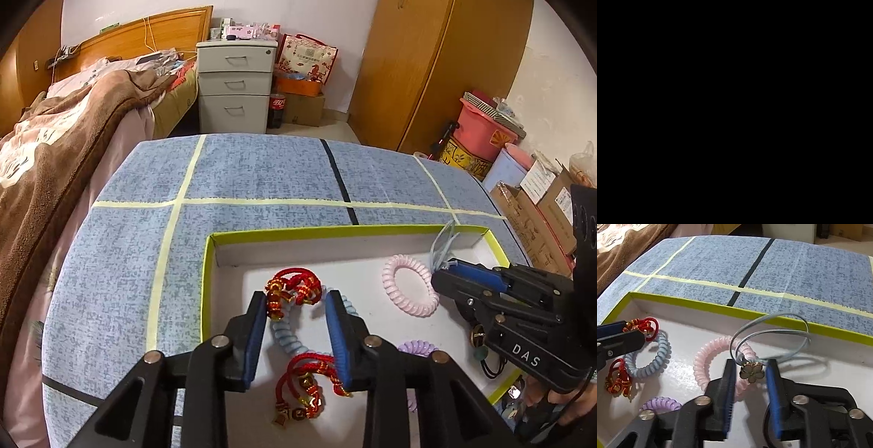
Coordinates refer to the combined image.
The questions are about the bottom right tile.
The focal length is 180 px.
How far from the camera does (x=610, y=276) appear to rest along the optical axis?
0.458m

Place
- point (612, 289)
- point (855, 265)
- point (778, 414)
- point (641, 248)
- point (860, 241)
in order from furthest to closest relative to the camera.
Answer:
point (860, 241) → point (641, 248) → point (612, 289) → point (855, 265) → point (778, 414)

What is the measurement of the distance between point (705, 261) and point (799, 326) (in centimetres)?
18.6

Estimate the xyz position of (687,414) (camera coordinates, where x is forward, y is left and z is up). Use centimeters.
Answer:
(6.9, 2.0, -3.2)

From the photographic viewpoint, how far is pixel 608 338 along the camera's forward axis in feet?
0.410

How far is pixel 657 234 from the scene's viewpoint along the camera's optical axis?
54.9cm

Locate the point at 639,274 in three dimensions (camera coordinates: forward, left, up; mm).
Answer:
(275, 167, 101)

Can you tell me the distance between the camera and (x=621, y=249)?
1.692 ft

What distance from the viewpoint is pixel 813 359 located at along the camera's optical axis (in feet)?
0.444

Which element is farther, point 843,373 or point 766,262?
point 766,262

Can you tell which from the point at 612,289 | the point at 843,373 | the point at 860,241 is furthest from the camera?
the point at 860,241

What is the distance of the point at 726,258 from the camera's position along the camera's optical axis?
24.3 cm

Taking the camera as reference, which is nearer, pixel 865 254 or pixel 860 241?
pixel 865 254

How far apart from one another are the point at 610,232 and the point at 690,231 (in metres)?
0.770

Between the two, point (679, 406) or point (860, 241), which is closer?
point (679, 406)

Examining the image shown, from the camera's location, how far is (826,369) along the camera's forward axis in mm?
128

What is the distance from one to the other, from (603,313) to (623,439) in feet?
0.836

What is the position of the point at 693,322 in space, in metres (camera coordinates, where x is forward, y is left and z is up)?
(0.173, 0.039, 0.012)

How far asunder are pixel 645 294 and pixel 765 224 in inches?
48.12

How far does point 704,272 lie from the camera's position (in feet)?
0.769

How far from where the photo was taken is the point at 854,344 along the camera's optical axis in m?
0.112

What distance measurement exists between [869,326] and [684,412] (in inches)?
6.57

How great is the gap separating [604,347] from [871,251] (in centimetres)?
149.5
